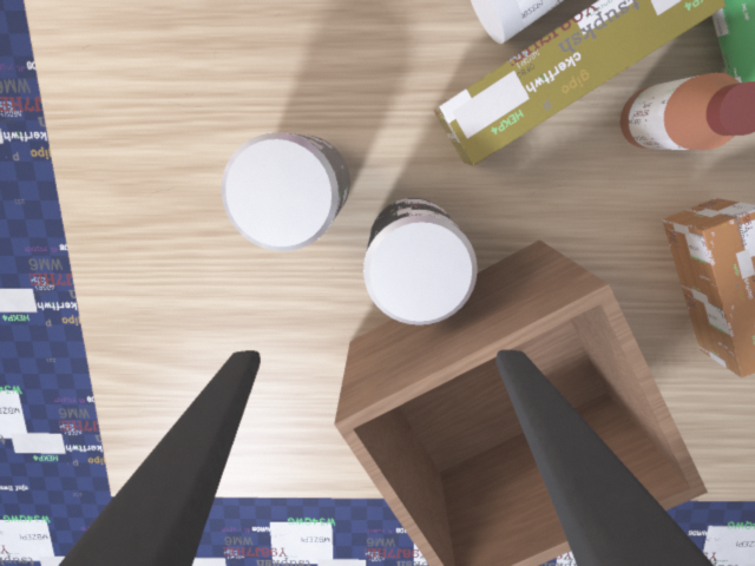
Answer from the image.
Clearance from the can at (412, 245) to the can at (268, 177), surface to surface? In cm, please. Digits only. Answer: 2.8
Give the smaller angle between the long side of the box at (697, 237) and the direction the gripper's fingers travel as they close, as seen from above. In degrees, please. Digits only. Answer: 66
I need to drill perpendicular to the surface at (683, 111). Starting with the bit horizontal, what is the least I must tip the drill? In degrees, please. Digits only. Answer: 26
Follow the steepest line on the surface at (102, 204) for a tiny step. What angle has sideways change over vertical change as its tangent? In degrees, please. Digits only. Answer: 90
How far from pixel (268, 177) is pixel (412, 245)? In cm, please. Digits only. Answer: 9.9
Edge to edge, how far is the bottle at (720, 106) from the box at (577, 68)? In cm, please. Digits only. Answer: 2.6
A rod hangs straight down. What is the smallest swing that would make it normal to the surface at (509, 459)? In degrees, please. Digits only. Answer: 90
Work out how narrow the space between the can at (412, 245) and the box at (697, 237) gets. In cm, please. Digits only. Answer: 17.2
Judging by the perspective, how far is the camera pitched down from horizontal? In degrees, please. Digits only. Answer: 74
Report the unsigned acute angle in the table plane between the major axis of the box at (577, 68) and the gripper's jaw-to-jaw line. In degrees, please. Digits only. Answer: 33
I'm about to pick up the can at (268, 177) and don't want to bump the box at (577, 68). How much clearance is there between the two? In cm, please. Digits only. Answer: 8.1
